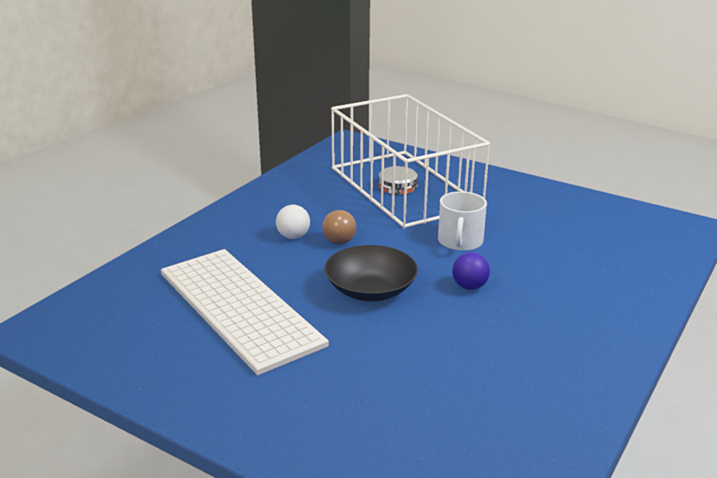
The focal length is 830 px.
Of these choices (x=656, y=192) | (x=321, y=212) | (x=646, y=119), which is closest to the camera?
(x=321, y=212)

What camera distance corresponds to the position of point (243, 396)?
1.222 m

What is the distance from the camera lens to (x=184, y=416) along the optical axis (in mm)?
1184

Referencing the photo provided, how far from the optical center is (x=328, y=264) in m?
1.476

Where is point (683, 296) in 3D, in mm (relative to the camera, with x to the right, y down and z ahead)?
(575, 102, 1465)

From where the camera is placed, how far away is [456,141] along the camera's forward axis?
402.1 centimetres

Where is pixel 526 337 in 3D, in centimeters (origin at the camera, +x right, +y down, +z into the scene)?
(27.5, 16.2, 135.4)

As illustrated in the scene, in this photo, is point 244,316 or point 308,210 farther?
point 308,210

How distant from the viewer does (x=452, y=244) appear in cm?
160.5

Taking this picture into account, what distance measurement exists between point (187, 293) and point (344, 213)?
1.125 feet

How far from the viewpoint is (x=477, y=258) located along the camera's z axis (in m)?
1.451

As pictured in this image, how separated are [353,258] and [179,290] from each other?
1.042ft

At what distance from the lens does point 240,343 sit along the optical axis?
1.311 meters

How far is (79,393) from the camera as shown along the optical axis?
1.227 m

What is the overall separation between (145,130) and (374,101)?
2.489 meters

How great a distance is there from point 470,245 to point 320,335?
412 mm

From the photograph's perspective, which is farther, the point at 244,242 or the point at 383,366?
the point at 244,242

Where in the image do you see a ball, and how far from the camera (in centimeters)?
(470,270), 144.0 centimeters
